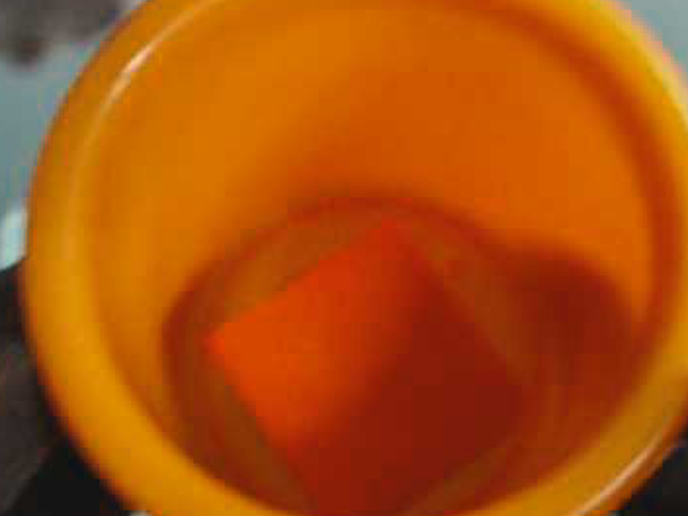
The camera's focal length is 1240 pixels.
Is point (286, 219) farther from the camera than point (257, 24), or is it the other way around? Answer in a sentence.
Answer:
Looking at point (286, 219) and point (257, 24), the one further back is point (286, 219).
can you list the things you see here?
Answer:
a yellow-orange cup-like container, a red-orange square-looking object inside it, and some blurry dark and pale areas around it.
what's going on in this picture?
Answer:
it's a blurry close-up looking down into a round yellow-orange container with a flat-looking red-orange object at the bottom.
Would you say the cup near (380, 245) sits under 9.9 inches away from the camera? Reply YES or NO.
Answer:
YES
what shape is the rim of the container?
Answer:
round, like a ring
